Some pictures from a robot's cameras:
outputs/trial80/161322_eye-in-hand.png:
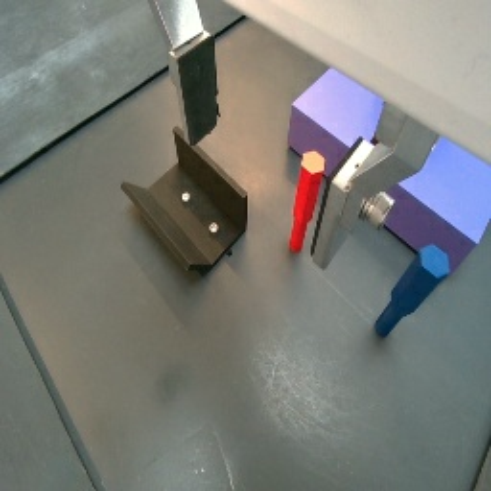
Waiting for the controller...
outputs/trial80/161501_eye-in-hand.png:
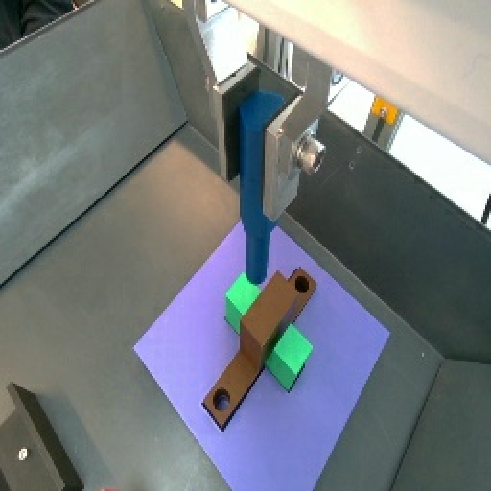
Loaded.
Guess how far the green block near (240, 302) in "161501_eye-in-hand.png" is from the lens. 13.2 inches.
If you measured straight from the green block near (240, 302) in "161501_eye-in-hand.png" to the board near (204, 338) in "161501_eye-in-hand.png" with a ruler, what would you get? 2.8 inches.
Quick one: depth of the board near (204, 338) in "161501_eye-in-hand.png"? 14.7 inches.
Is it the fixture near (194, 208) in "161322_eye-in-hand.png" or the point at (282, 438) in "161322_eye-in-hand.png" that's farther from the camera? The fixture near (194, 208) in "161322_eye-in-hand.png".
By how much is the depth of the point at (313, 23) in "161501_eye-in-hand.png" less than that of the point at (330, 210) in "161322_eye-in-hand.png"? 1.6 inches.
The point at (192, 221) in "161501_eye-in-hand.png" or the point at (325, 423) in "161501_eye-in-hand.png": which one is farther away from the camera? The point at (192, 221) in "161501_eye-in-hand.png".
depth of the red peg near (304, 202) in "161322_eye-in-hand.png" 11.3 inches.
